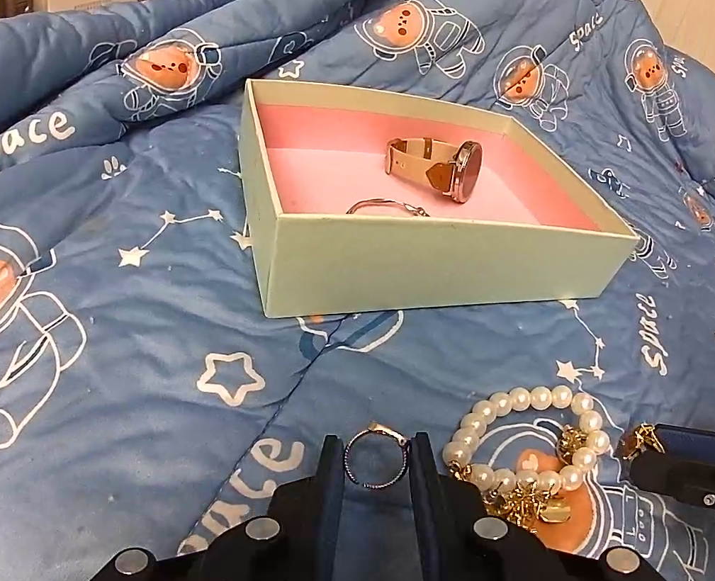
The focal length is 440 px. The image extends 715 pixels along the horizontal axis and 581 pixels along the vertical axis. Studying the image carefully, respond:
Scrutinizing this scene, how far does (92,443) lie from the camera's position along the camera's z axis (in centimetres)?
10.8

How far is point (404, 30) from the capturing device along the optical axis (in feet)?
1.052

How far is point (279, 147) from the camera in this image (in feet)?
0.892

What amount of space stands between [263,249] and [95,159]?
0.132 meters

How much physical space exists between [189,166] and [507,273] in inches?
7.05

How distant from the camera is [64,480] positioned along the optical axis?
0.097m

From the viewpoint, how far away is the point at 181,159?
231mm

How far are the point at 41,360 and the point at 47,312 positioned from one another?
22 mm

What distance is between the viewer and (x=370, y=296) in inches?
6.97

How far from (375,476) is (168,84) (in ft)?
0.863

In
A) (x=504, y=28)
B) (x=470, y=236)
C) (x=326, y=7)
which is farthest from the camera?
(x=504, y=28)

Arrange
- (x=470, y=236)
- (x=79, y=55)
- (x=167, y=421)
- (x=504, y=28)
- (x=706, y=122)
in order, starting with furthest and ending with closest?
(x=706, y=122) → (x=504, y=28) → (x=79, y=55) → (x=470, y=236) → (x=167, y=421)

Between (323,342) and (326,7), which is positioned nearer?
(323,342)

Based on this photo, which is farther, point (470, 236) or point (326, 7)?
point (326, 7)

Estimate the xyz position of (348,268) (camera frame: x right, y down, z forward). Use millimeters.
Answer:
(-3, -8, 162)

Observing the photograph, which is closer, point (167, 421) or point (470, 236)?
point (167, 421)

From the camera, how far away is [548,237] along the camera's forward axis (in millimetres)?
182

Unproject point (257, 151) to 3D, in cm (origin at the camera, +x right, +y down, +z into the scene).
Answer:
(-4.3, -6.1, 17.8)

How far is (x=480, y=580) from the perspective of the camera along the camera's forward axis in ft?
0.207

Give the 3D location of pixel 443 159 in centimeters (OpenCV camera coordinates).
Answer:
(6.0, -9.4, 29.6)

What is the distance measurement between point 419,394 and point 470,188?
16.7 cm

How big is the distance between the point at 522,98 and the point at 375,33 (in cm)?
17.0

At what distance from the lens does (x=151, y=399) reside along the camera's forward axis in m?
0.127
